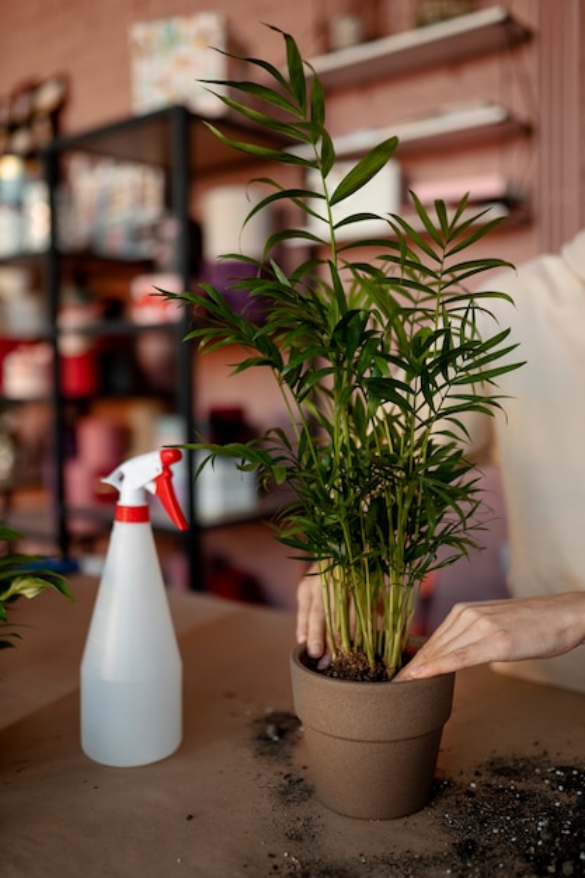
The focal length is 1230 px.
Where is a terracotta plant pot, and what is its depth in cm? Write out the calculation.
Location: (371, 739)
Edges: (291, 666), (431, 787)
Size in the image = sqrt((431 - 291)^2 + (787 - 666)^2) = 185 px
Actual size ≈ 14.7 cm
Depth = focal length * actual size / size in the image = 1230 * 14.7 / 185 = 97.7 cm
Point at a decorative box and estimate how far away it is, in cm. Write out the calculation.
Location: (177, 62)
Edges: (132, 108), (222, 16)
Size in the image = sqrt((222 - 132)^2 + (108 - 16)^2) = 129 px
Actual size ≈ 30.7 cm
Depth = focal length * actual size / size in the image = 1230 * 30.7 / 129 = 292.7 cm
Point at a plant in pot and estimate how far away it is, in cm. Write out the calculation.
Location: (362, 427)
Edges: (284, 34), (396, 814)
Size in the image = sqrt((396 - 284)^2 + (814 - 34)^2) = 788 px
Actual size ≈ 63.5 cm
Depth = focal length * actual size / size in the image = 1230 * 63.5 / 788 = 99.1 cm
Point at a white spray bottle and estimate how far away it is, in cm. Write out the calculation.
Location: (132, 631)
Edges: (126, 763), (143, 455)
Size in the image = sqrt((143 - 126)^2 + (763 - 455)^2) = 308 px
Actual size ≈ 27.1 cm
Depth = focal length * actual size / size in the image = 1230 * 27.1 / 308 = 108.2 cm
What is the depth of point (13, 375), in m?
3.30
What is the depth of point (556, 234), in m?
2.36
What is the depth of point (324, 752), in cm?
99.5
